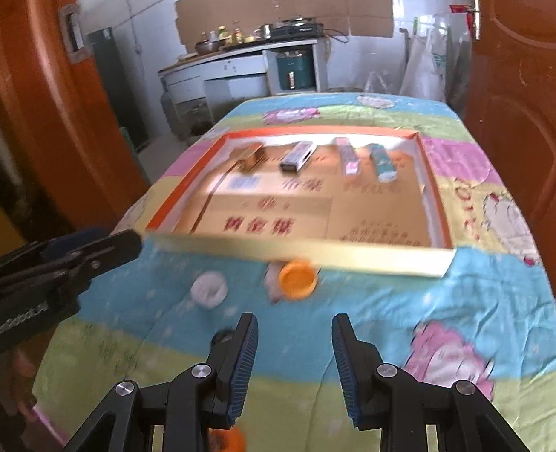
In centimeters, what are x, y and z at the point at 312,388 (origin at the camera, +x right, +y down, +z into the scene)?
(2.2, 10.8, 15.2)

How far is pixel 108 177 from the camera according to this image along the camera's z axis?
323 mm

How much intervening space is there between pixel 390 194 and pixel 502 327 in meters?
0.184

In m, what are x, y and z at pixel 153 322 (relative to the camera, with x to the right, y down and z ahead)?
(-0.117, 0.085, 0.212)

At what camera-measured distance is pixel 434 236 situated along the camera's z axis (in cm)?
22.0

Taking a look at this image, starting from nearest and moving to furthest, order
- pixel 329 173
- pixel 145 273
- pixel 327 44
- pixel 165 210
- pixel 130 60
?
pixel 145 273 → pixel 165 210 → pixel 329 173 → pixel 327 44 → pixel 130 60

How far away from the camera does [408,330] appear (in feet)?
0.545

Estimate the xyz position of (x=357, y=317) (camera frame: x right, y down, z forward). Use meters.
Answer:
(0.060, 0.068, 0.184)

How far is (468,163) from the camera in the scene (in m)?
0.311

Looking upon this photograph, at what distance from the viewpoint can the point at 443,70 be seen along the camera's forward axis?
1.036 metres

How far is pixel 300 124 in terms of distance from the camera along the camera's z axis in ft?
1.532

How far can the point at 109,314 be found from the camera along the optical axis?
225mm

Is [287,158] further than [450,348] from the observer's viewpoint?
Yes

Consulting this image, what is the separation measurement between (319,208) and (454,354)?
19.1 centimetres

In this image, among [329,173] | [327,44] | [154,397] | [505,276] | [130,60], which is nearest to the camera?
[154,397]

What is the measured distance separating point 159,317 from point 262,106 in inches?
21.40

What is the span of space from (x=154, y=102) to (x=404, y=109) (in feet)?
8.896

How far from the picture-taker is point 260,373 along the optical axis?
16.6 cm

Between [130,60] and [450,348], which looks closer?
[450,348]

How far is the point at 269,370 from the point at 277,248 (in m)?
0.099

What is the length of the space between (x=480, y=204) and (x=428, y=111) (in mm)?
335

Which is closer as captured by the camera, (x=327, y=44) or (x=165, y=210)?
(x=165, y=210)

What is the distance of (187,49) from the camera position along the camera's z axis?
1940 millimetres
